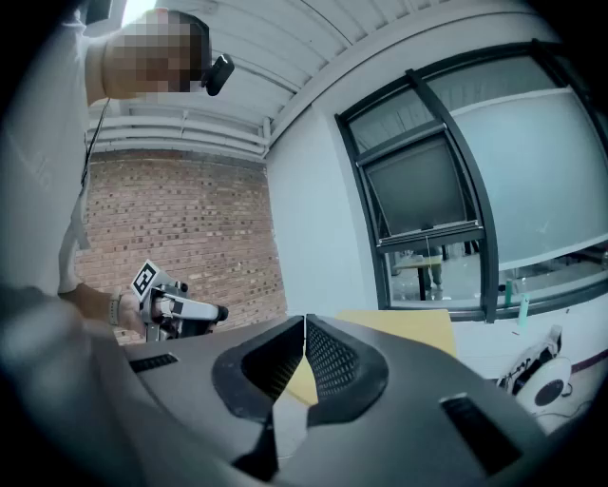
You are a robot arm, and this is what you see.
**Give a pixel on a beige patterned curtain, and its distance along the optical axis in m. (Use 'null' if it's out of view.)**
null

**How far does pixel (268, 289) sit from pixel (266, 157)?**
1.85 m.

